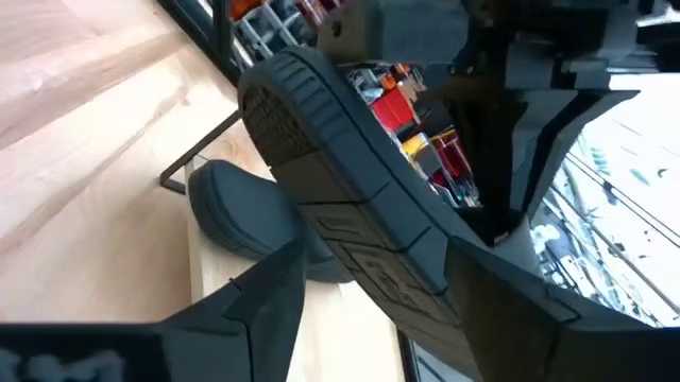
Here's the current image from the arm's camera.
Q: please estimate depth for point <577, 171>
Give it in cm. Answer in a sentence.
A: That's 451.9 centimetres.
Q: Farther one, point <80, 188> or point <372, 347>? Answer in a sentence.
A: Point <372, 347> is further away.
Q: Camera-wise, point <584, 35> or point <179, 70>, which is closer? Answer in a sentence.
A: Point <584, 35> is closest.
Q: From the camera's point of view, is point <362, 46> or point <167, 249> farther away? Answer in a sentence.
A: That would be point <167, 249>.
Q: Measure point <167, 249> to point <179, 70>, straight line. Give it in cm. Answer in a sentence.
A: It's about 26.9 centimetres.
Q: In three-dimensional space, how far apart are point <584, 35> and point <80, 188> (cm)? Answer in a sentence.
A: I'd say 30.7 centimetres.
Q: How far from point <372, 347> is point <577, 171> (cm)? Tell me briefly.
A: 510.6 centimetres
